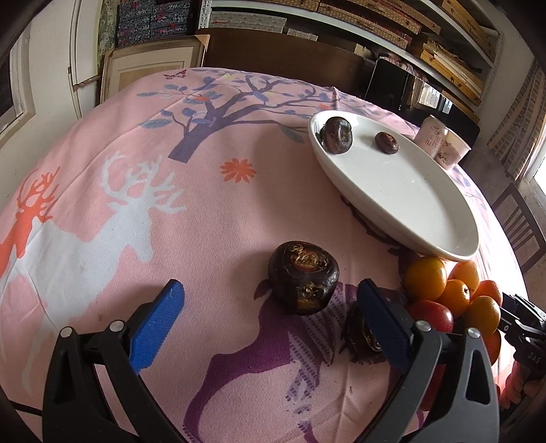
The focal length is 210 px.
**Range to the white plate?**
Roughly 21.6 centimetres.

**At what distance from the camera does the dark brown round fruit at <304, 274> appear?**
Roughly 11.0 centimetres.

**Set the gripper width for the dark brown round fruit at <304, 274>: how wide is it?**
Roughly 4.0 centimetres.

**Distance from the white plate at <404, 193> to the dark brown round fruit at <304, 274>?**
Roughly 19.1 centimetres.

